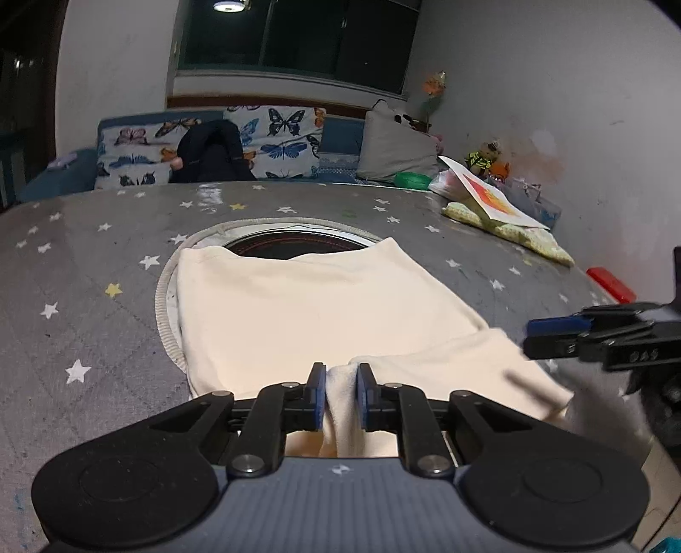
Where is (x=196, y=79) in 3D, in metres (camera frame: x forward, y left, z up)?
(1.791, 1.086, 1.612)

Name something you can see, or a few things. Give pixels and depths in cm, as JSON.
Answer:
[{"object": "grey table cover", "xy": [85, 272], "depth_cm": 26.6}, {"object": "dark bag", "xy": [213, 153], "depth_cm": 126.3}, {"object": "cream garment", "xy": [298, 314], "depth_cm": 27.8}]

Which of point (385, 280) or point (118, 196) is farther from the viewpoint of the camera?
point (118, 196)

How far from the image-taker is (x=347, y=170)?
6.465 feet

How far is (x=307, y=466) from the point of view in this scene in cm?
6.0

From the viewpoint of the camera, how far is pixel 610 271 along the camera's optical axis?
4.058 feet

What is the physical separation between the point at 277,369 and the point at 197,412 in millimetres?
141

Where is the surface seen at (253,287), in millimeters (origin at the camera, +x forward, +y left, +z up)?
(292, 83, 6)

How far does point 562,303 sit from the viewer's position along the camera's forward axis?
404 millimetres

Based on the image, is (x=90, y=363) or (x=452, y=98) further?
(x=452, y=98)

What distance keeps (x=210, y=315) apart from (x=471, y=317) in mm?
253

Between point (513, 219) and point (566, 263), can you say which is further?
point (513, 219)

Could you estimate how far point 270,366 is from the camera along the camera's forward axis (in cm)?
22.4

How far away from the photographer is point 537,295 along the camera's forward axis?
0.405 m

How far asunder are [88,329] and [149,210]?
26.1cm

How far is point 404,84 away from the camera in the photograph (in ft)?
8.386

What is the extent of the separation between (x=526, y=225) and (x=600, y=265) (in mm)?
1200

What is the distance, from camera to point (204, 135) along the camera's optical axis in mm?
1192
